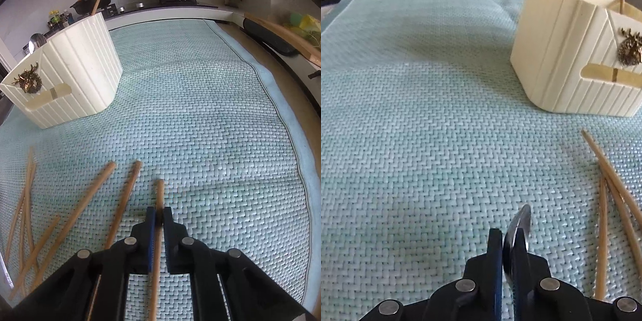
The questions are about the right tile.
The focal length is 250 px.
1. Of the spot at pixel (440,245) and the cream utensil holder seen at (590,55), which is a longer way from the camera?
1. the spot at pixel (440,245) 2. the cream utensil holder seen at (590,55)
2
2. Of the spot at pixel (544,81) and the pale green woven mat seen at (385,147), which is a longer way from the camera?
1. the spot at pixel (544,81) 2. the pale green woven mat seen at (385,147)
1
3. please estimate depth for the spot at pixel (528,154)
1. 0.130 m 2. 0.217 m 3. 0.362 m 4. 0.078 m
2
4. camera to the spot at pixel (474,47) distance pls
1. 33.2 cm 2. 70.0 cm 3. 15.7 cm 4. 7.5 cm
1
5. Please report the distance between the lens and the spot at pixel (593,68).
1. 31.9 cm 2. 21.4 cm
2
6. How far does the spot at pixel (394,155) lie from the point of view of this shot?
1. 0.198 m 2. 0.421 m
1
